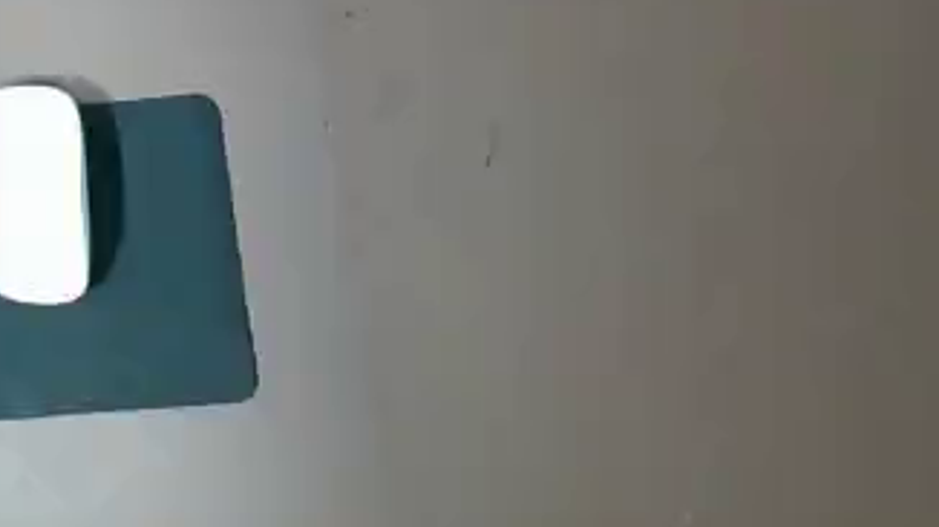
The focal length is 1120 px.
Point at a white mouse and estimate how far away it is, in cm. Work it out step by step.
Position in the image: (24, 177)
Opposite edges: (21, 84), (33, 303)
Size in the image = sqrt((33 - 21)^2 + (303 - 84)^2) = 219 px
Real size ≈ 11.1 cm
Distance = focal length * real size / size in the image = 1120 * 11.1 / 219 = 56.8 cm
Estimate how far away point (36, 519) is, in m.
0.607
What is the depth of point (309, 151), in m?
0.574
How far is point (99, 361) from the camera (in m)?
0.593
